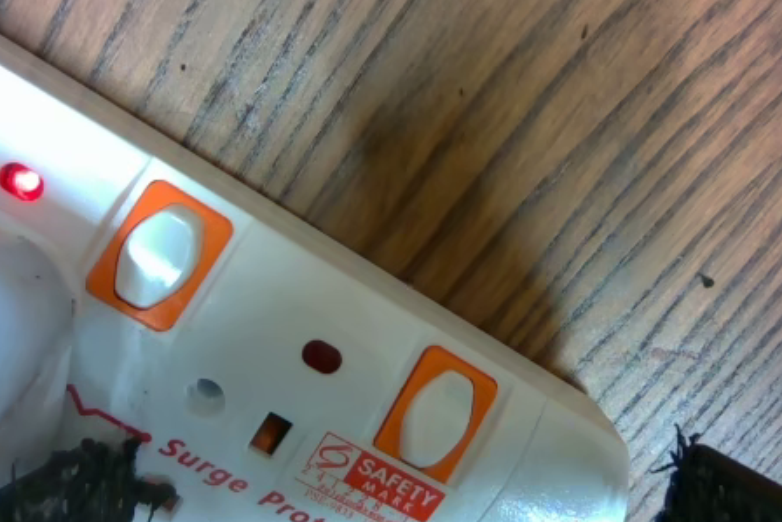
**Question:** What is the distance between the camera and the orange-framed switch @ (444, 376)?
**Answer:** 10.2 centimetres or so.

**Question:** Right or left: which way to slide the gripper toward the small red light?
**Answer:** Looks like left.

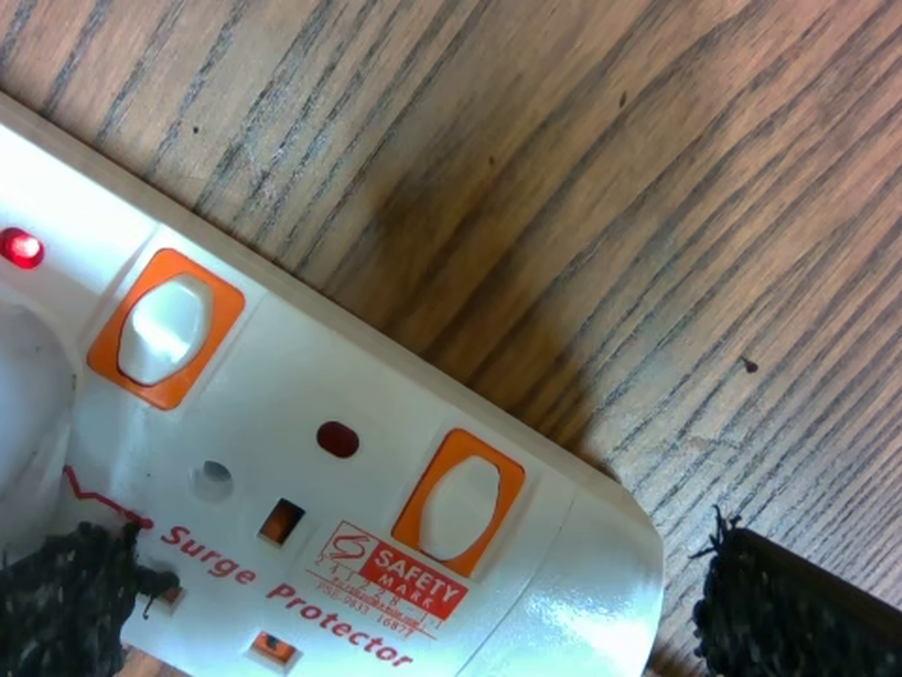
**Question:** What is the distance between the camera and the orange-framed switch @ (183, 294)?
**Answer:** 9.5 centimetres or so.

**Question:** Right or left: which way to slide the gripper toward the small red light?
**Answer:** Looks like left.

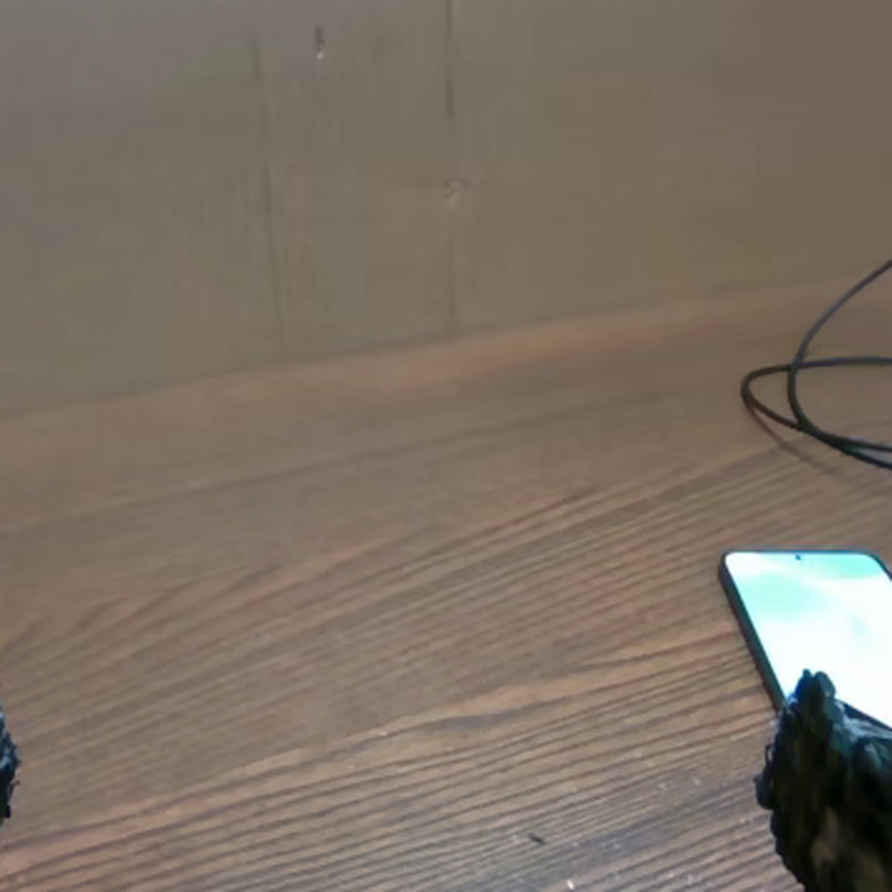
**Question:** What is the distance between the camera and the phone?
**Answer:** 34.8 centimetres or so.

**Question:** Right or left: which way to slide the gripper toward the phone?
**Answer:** Looks like right.

